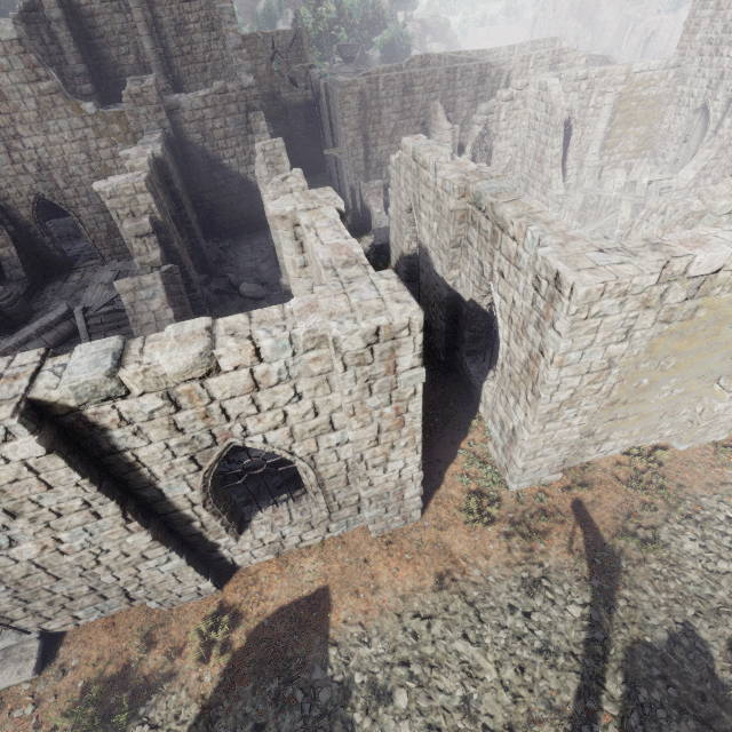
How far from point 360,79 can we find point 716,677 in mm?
28155

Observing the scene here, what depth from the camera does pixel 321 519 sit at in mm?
8422

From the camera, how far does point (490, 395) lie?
1046 centimetres

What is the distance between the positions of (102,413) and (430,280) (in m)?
11.3

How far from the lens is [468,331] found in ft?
36.3

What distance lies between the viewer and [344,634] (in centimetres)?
760

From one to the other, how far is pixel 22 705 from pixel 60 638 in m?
1.09

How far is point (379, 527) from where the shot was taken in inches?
342

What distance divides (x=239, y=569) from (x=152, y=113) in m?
20.9

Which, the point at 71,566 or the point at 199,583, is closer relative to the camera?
the point at 71,566

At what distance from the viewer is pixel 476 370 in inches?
442

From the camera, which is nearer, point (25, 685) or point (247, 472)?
point (247, 472)

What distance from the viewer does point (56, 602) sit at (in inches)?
292

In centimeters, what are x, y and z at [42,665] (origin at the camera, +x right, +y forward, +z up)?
(-684, 775, -633)

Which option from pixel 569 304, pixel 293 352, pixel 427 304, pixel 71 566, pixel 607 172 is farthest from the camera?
pixel 607 172

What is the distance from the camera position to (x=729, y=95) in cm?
2008

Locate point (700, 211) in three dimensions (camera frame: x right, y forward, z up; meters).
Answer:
(10.15, 11.10, 4.70)

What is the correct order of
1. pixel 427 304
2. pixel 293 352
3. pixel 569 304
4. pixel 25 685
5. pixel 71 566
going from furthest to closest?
pixel 427 304, pixel 25 685, pixel 71 566, pixel 569 304, pixel 293 352

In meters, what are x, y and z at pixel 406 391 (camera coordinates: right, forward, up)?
(0.64, 5.80, -0.41)

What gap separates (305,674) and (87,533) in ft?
16.0

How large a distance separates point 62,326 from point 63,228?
14912mm

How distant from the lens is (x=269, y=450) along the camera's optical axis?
6.34 metres

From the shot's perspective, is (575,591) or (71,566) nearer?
(71,566)
